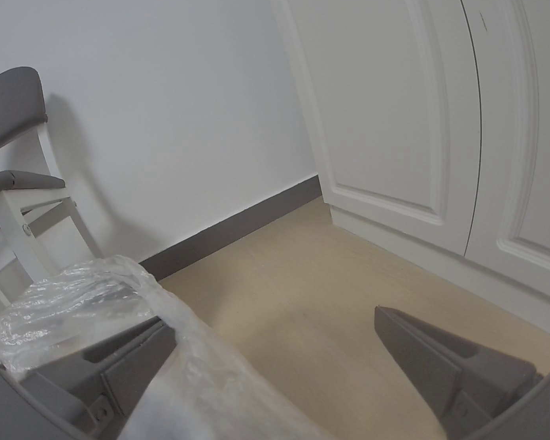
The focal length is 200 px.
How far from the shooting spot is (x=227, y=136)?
62.3 cm

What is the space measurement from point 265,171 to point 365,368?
63.3 centimetres

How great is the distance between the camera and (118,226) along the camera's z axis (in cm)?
54.7

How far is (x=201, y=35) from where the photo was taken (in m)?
0.473

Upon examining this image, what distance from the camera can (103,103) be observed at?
1.385 feet

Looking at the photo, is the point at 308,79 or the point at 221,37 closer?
the point at 308,79

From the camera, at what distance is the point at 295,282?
0.486 m

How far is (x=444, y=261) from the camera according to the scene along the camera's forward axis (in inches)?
12.80

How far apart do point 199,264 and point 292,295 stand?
37.1cm

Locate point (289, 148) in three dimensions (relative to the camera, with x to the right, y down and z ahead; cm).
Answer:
(5.3, -26.4, 73.3)

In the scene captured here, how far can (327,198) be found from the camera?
1.896 feet

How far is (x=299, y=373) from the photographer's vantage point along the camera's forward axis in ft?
0.979

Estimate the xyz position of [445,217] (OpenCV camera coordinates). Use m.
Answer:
(0.285, -0.001, 0.284)

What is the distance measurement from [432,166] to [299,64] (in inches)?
14.32

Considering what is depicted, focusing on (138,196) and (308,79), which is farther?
(138,196)

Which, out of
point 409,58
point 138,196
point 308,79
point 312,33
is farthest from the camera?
point 138,196

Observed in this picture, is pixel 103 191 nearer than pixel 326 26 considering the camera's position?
No

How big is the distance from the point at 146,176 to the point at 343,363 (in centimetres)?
66.8

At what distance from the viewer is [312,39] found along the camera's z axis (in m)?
0.329

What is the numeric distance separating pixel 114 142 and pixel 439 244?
0.823 metres

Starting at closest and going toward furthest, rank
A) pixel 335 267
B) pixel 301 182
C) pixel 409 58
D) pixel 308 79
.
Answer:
1. pixel 409 58
2. pixel 308 79
3. pixel 335 267
4. pixel 301 182

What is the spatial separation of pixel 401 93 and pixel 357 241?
0.387 metres

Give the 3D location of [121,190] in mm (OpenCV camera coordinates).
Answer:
(-458, -83, 524)
